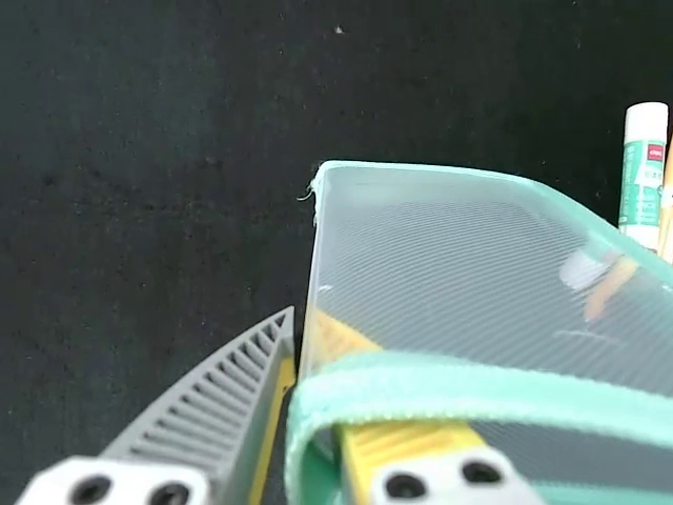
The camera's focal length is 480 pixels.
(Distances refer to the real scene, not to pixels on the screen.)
The segment joining the spot at pixel column 374, row 29 and the spot at pixel column 369, row 44 has a length of 0.009 metres.
From the viewpoint of this photo, the spot at pixel column 614, row 38 is 0.264 metres away.
The range from the camera to the spot at pixel column 369, row 44 is 0.264 metres.
A straight line from the spot at pixel column 319, row 115 to the spot at pixel column 222, row 415 would be 0.204 metres long.
The spot at pixel column 222, row 415 sits 0.088 metres from the camera.
Relative to the camera, the spot at pixel column 209, row 22 sits at a depth of 0.264 metres.
